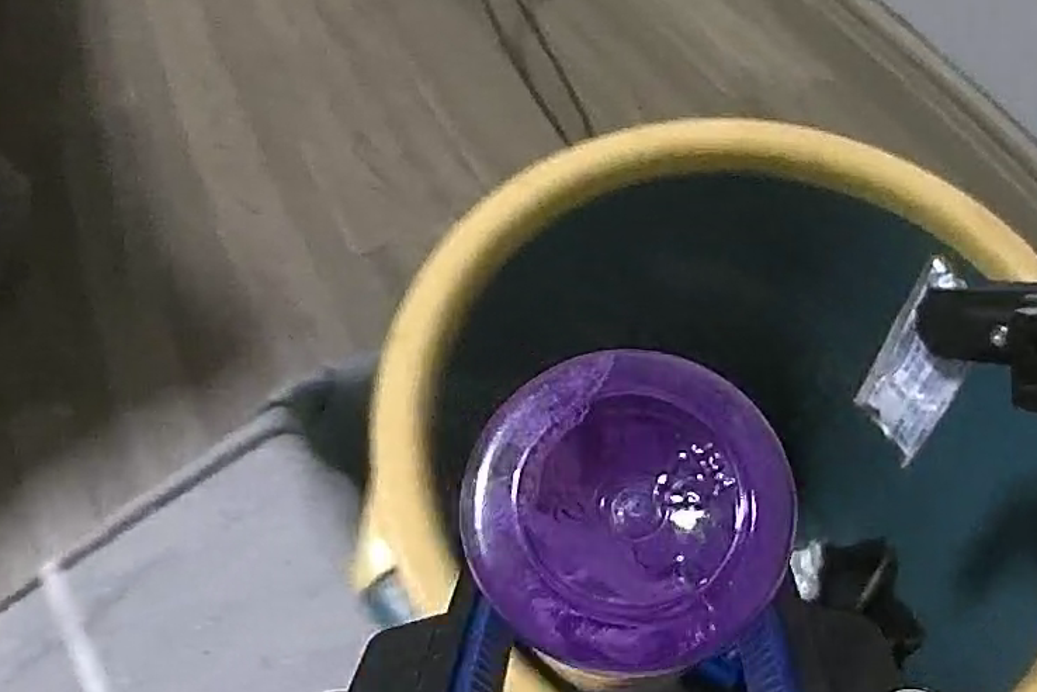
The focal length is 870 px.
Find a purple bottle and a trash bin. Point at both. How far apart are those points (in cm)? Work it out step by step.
Purple bottle: at (624, 508), depth: about 9.9 cm
Trash bin: at (985, 559), depth: about 34.5 cm
Gap across the image: about 17.2 cm
Depth gap = 34.5 - 9.9 = 24.6 cm
Total distance = sqrt(gap across the image^2 + depth gap^2) = sqrt(17.2^2 + 24.6^2) = 30.0 cm
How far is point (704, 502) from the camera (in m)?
0.10
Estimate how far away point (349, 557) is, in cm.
26.0
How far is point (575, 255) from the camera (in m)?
0.34
